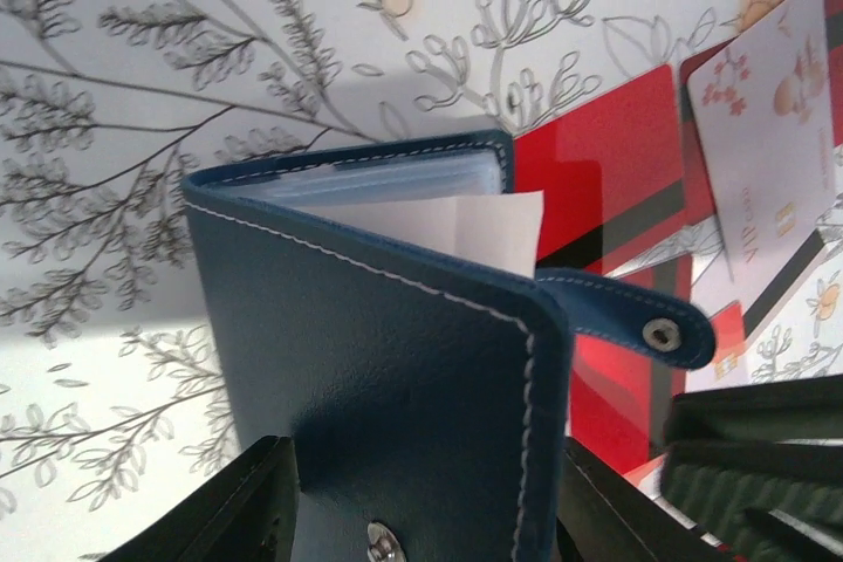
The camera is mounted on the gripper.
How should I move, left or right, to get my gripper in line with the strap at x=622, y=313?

right

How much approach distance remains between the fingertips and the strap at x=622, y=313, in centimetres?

3.4cm

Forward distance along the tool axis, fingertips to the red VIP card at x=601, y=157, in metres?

0.073m

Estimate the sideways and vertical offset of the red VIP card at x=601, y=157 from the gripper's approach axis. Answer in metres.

0.051m to the right / 0.042m up

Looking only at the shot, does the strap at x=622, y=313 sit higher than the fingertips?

yes

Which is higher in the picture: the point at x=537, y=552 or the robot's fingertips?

the robot's fingertips

